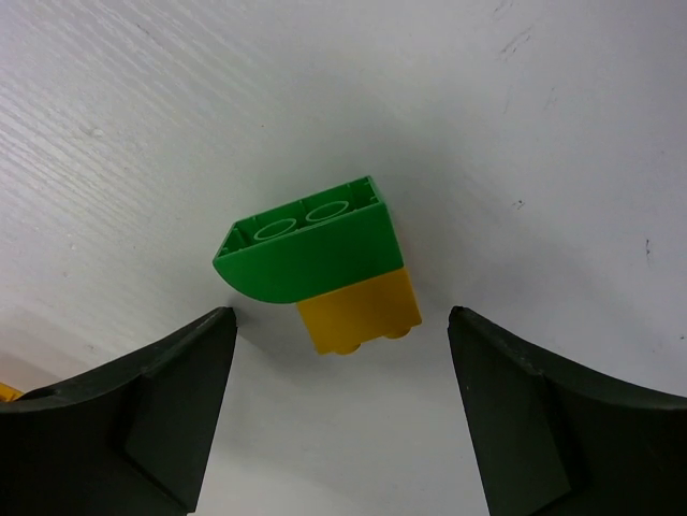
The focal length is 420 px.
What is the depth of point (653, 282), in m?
0.15
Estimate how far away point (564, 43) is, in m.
0.12
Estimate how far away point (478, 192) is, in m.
0.14
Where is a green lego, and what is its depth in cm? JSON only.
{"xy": [323, 242], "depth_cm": 10.7}
